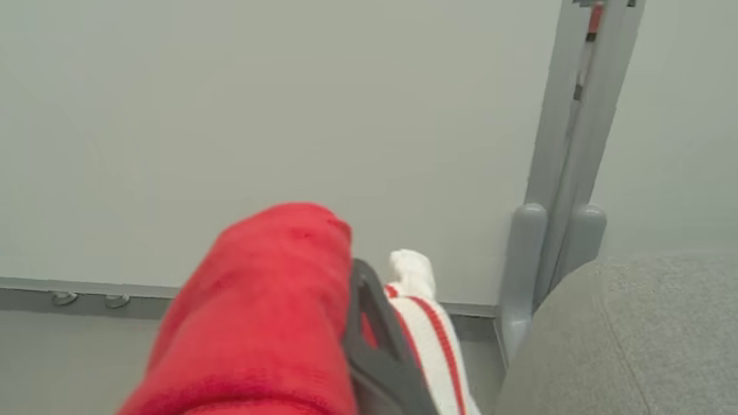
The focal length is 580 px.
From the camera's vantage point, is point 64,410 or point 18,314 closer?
point 64,410

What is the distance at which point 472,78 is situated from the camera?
2.041ft

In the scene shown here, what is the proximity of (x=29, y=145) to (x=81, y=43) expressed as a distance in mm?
155

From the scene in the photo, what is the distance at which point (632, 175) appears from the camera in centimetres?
66.7

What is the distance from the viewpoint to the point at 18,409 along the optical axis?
2.147 feet

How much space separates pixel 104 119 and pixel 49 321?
0.350 meters

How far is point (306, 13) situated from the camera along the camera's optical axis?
59.2 centimetres

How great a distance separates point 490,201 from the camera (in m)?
0.688

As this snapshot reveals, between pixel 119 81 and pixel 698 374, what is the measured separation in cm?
60.0

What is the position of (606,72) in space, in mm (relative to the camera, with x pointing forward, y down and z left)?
(615, -138, -243)

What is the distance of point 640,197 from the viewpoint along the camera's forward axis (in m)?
0.678

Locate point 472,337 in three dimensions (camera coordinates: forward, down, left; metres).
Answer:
(0.795, 0.179, -0.142)

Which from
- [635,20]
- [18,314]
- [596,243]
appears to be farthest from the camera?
[18,314]

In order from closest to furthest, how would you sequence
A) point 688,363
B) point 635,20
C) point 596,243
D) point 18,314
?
1. point 688,363
2. point 635,20
3. point 596,243
4. point 18,314

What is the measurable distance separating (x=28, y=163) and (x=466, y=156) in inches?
21.16

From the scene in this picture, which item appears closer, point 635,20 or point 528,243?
point 635,20

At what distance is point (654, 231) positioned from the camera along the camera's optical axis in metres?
0.698

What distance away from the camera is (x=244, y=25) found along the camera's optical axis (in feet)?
1.962

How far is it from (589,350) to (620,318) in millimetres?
28

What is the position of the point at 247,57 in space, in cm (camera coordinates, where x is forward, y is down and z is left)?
(61.4, -16.2, 13.1)

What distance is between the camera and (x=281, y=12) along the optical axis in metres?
0.591

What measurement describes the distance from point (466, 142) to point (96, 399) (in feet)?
1.800

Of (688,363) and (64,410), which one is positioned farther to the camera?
(64,410)
